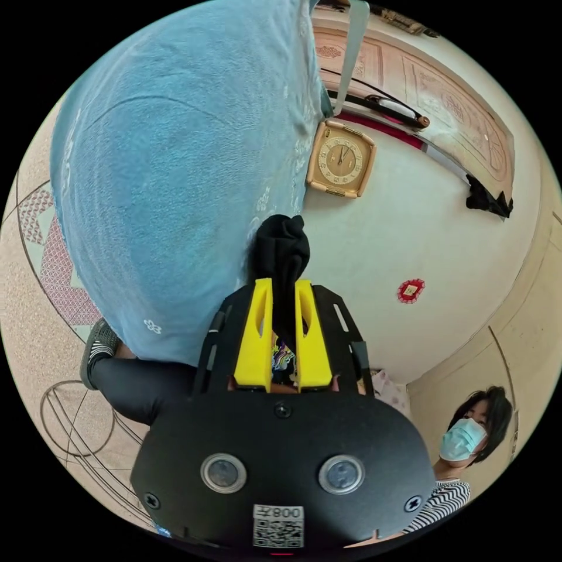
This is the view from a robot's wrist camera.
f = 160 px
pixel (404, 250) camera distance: 1433 millimetres
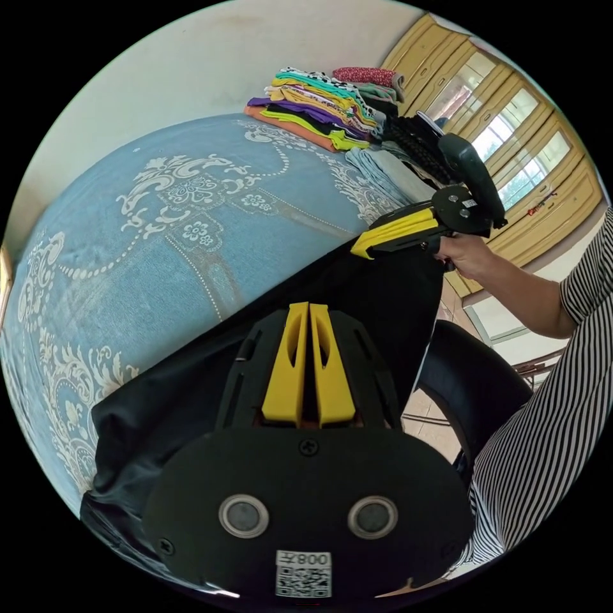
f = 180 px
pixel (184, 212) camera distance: 310 millimetres
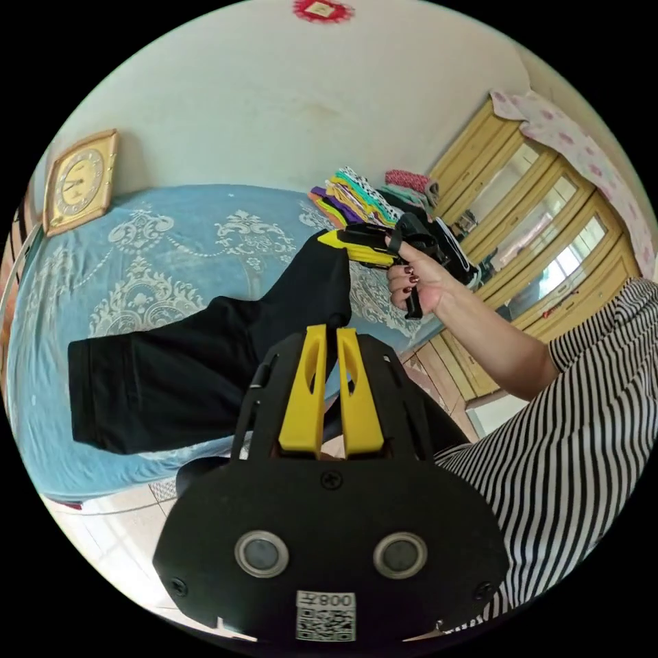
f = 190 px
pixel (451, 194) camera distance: 1575 millimetres
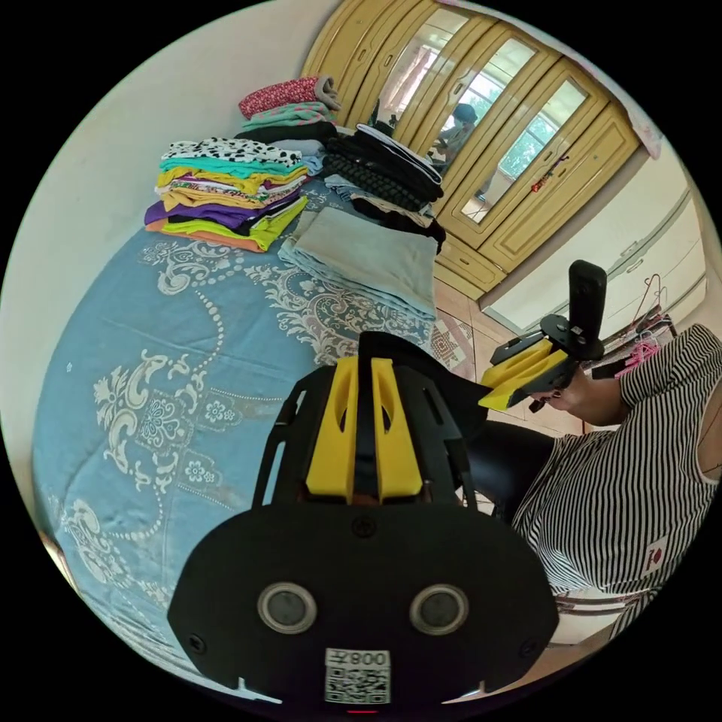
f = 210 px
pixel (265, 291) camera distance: 616 millimetres
